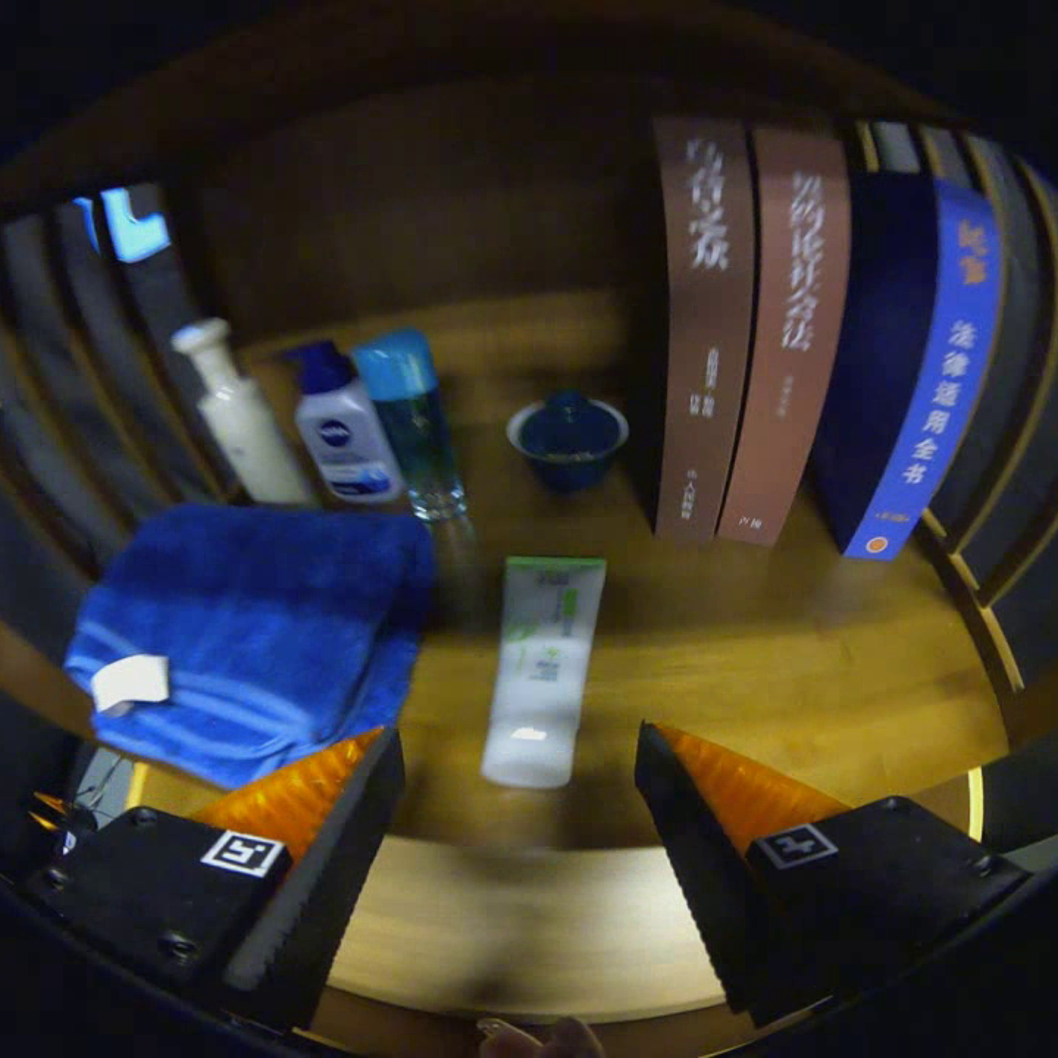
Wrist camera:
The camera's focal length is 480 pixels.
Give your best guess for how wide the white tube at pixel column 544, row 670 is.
approximately 4.2 centimeters
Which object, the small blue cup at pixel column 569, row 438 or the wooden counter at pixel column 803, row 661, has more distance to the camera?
the small blue cup
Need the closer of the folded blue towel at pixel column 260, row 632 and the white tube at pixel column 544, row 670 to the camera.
the folded blue towel
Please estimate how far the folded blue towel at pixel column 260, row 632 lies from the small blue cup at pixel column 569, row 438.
approximately 21.4 centimeters
